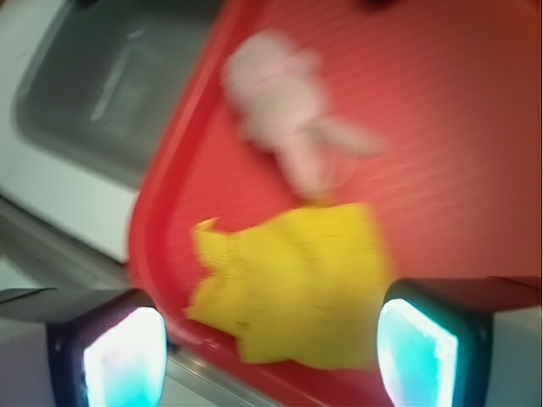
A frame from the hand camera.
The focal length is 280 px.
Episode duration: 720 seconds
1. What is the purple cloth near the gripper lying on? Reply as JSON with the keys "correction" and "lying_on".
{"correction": "The cloth is yellow, not purple.", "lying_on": "a tray"}
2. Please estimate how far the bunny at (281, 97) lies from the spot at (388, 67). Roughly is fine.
About 77 mm.
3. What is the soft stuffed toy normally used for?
Playing or cuddling
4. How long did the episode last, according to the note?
The episode lasted 720 seconds.
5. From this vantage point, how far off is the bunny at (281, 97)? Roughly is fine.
About 180 mm.
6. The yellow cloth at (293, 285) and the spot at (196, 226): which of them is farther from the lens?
The spot at (196, 226).
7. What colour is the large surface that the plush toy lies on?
Red
